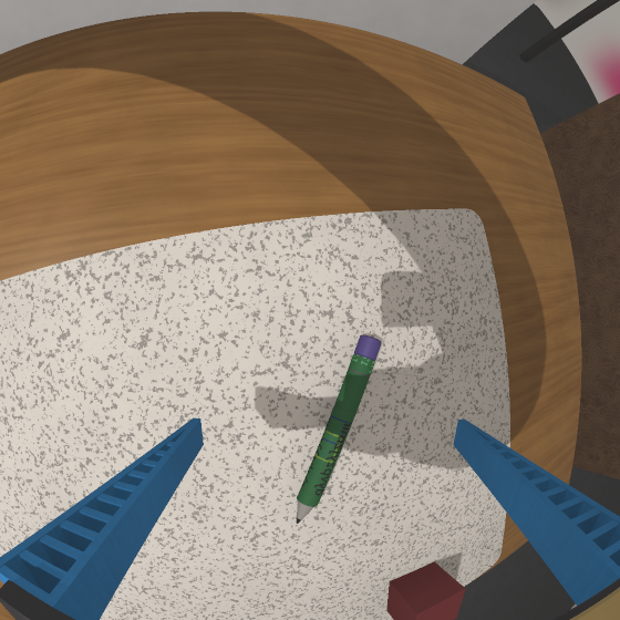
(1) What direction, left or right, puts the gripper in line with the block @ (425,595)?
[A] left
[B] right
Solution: [B] right
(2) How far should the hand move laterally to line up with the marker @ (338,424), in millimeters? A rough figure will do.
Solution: 8mm to the right
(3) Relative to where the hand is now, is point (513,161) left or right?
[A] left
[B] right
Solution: [B] right
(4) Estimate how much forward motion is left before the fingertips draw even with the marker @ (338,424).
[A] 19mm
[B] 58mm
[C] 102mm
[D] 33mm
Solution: [B] 58mm
